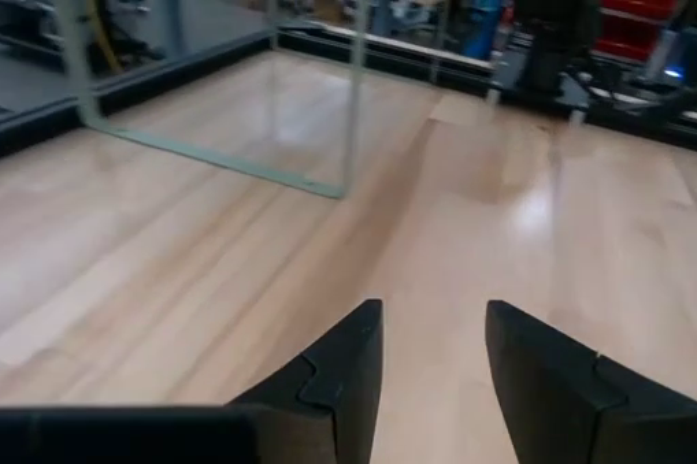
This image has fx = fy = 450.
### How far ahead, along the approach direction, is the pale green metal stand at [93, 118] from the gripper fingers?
10.9 in.

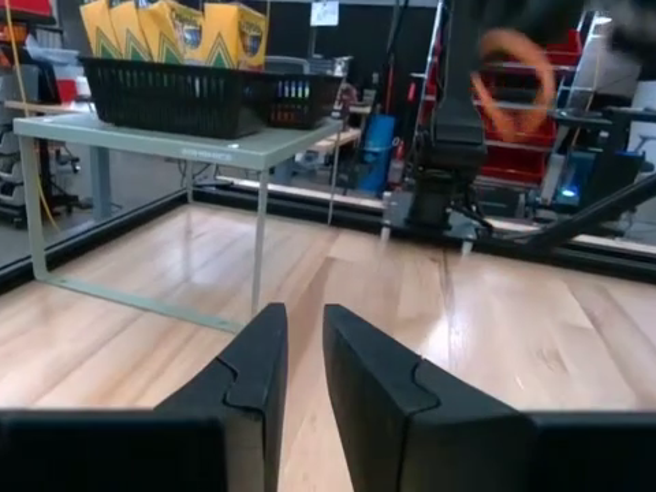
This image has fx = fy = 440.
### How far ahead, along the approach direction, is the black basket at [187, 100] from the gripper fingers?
10.8 in.

